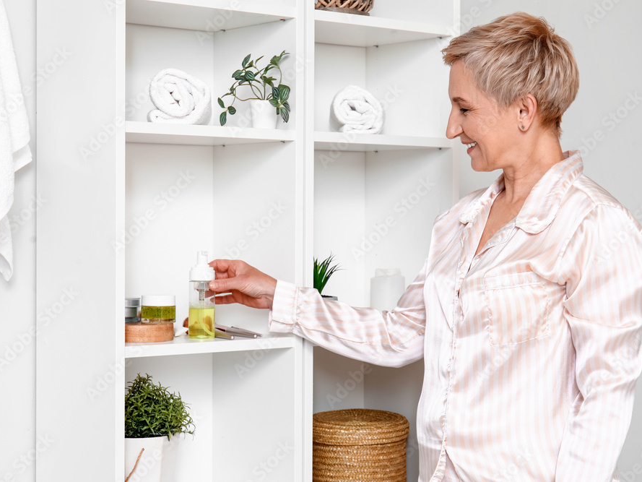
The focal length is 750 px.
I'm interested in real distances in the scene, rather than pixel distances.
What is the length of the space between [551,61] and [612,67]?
1.99ft

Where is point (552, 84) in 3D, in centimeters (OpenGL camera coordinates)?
(40, 27, -131)

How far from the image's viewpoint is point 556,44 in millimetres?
1332

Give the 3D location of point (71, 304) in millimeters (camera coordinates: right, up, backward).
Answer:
(-495, -126, -1482)

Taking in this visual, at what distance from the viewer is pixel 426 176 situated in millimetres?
1808

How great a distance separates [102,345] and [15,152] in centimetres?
44

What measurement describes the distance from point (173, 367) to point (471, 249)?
766 millimetres

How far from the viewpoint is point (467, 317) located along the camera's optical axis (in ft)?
4.36

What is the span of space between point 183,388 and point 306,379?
38 centimetres

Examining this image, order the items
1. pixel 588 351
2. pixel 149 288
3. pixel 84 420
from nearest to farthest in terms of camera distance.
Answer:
1. pixel 588 351
2. pixel 84 420
3. pixel 149 288

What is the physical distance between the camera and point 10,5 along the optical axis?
1592 mm

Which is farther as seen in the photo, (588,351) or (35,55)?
(35,55)

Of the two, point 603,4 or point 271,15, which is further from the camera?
point 603,4

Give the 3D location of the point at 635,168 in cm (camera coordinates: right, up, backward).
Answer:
(75, 17, -179)

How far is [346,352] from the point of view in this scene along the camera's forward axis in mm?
1548

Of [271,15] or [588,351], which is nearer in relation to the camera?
[588,351]

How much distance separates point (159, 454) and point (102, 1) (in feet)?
2.81

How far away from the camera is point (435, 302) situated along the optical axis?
141 centimetres

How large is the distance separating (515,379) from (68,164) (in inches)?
37.5

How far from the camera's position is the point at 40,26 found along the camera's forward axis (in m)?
1.59

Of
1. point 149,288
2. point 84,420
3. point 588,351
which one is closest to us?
point 588,351

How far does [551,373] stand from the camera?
1.27m

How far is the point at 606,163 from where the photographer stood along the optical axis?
6.06ft
